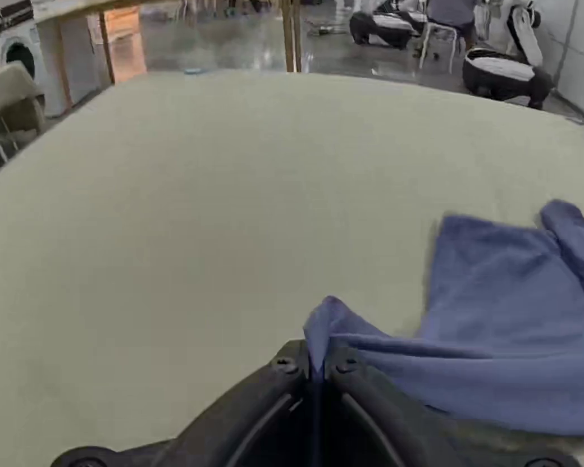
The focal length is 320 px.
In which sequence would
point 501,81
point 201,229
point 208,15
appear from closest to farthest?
1. point 201,229
2. point 501,81
3. point 208,15

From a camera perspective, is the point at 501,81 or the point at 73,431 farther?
the point at 501,81

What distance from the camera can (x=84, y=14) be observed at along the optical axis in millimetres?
1334

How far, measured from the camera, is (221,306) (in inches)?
12.10

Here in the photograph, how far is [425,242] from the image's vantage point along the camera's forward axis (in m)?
0.364

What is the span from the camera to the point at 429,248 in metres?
0.356

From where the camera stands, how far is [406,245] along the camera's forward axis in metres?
0.362

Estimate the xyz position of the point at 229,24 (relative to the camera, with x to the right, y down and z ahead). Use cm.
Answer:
(-114.1, -356.5, 465.4)

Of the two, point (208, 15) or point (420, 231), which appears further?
point (208, 15)

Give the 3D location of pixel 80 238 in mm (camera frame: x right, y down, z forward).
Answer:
(-287, 13, 375)

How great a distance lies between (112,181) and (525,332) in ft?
1.945

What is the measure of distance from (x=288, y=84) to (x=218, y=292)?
653mm

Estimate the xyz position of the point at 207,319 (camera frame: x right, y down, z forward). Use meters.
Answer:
(-0.081, 0.084, 0.296)

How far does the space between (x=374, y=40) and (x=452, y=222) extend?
11.282 feet

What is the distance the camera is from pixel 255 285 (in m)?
0.326

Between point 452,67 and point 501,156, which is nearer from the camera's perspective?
point 501,156

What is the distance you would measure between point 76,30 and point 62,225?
2282mm

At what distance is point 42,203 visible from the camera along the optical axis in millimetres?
433

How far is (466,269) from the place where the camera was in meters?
0.320

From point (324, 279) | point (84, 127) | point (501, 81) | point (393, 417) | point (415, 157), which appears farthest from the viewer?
point (501, 81)

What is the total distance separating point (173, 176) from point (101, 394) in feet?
1.103

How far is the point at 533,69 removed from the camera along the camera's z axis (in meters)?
1.709

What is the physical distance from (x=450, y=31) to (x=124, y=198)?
3051mm
